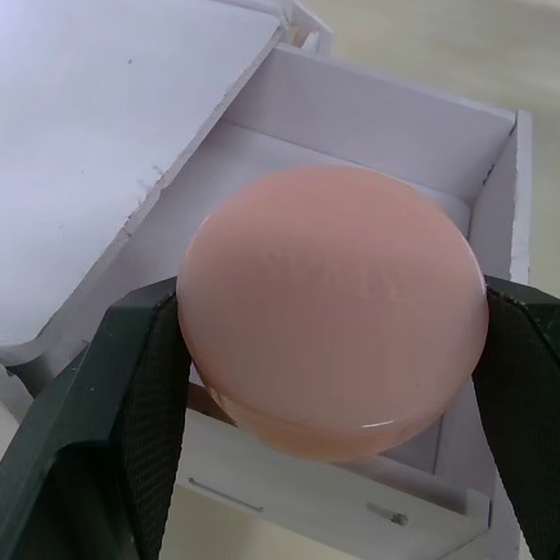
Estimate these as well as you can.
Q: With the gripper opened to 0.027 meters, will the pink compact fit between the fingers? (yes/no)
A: no
